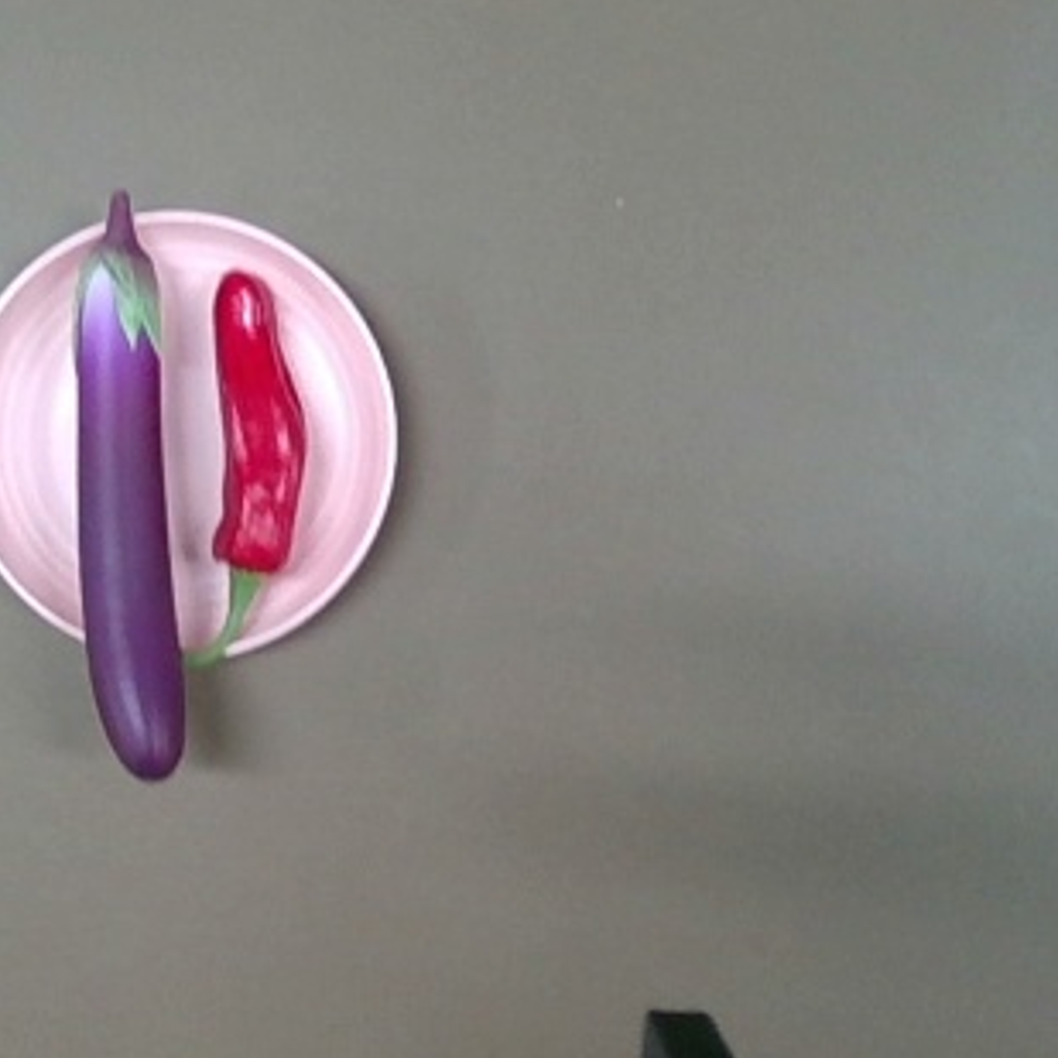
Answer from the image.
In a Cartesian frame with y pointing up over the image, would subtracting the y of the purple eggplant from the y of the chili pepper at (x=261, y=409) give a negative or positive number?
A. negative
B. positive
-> B
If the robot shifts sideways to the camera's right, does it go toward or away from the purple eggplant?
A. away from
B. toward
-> A
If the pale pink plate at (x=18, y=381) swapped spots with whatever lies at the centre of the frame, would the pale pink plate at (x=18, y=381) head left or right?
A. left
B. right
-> B
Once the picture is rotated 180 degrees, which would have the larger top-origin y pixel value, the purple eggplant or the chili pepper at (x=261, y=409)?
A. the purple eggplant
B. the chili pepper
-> B
